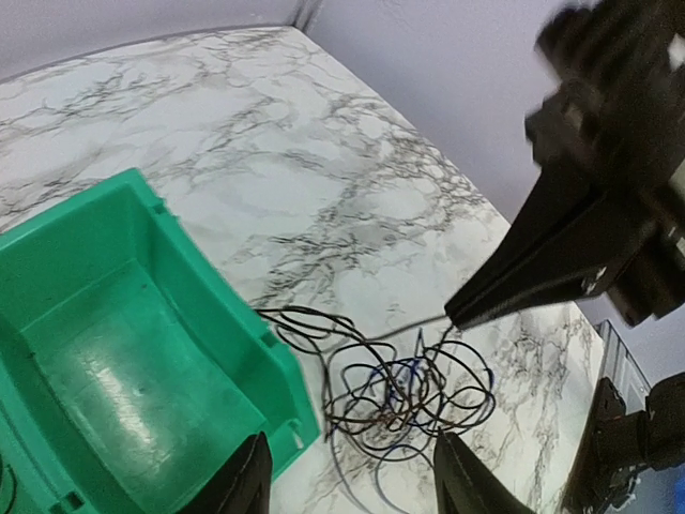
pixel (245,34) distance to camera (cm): 44.1
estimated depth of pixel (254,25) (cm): 48.0
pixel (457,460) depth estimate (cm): 7.4
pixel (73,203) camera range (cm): 14.6
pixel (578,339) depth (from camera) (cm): 39.8
